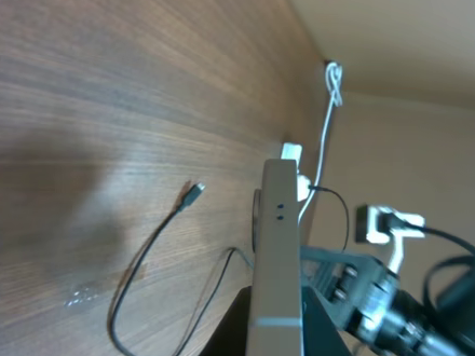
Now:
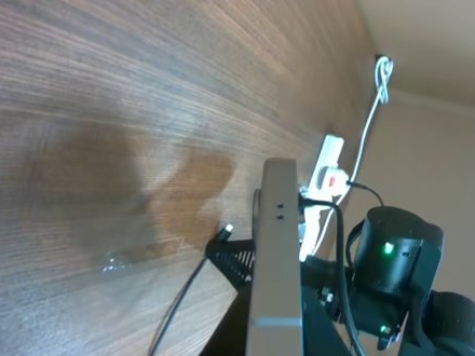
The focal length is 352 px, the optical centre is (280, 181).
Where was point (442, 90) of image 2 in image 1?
[390, 88]
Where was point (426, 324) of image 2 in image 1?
moved
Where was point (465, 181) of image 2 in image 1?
[423, 172]
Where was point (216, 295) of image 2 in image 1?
[189, 313]
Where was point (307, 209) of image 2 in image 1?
hidden
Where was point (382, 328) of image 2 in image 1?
moved
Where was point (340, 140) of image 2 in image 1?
[298, 147]
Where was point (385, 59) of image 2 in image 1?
[334, 65]
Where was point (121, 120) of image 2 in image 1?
[70, 158]
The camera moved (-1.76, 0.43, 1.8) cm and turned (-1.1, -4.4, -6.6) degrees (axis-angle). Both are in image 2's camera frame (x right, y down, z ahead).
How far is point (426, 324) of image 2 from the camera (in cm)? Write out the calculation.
In image 1: it moved, so can't triangulate
Depth ≈ 31.2 cm
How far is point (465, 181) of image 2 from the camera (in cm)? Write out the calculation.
In image 1: (423, 172)
Lens distortion: small
Corrected for the turn = (423, 172) rotated by (1.1, 4.4, 6.6) degrees = (456, 183)
Disparity in x = 456 − 465 = -9 px, too small to triangulate
Depth ≈ 91.4 cm
